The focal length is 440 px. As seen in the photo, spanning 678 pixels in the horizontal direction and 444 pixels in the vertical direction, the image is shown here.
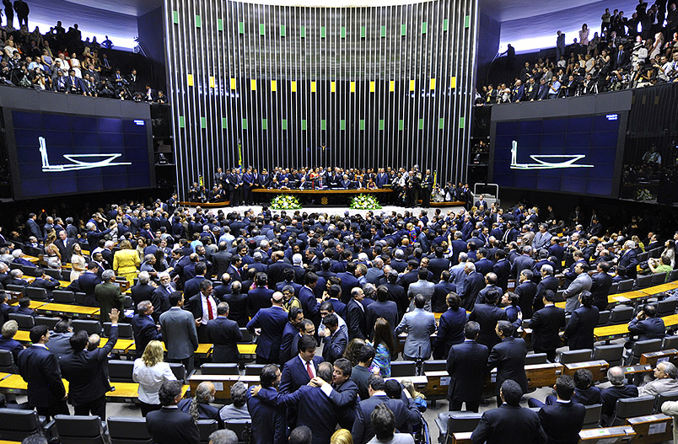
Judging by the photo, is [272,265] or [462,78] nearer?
[272,265]

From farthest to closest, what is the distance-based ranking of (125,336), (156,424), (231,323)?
(125,336) → (231,323) → (156,424)

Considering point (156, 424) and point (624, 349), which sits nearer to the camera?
point (156, 424)

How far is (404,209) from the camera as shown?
1785cm

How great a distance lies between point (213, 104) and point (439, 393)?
18.4 metres

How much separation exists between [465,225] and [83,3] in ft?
61.4

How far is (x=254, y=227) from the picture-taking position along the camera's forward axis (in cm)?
1025

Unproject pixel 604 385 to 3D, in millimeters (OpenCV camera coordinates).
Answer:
(3370, 2081, 5656)

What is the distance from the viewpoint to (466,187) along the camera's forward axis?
18.9 metres

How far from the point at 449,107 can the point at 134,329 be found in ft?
61.9

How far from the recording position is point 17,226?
1275 cm

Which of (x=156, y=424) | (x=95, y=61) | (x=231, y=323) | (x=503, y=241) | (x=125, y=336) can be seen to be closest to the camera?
(x=156, y=424)

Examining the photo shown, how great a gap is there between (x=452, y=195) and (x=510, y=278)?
9.82 m

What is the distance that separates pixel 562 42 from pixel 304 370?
68.7 feet

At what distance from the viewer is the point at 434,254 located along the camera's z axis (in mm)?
8156

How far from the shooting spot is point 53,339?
447cm

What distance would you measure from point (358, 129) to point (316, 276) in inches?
660

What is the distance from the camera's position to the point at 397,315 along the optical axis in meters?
6.10

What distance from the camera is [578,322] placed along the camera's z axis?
536cm

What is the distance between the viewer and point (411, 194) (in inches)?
718

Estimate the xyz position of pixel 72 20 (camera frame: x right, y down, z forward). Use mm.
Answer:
(-11983, -9072, 19601)

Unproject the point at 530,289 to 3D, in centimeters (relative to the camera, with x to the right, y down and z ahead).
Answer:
(280, 99, 652)

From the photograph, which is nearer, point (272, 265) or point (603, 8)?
point (272, 265)
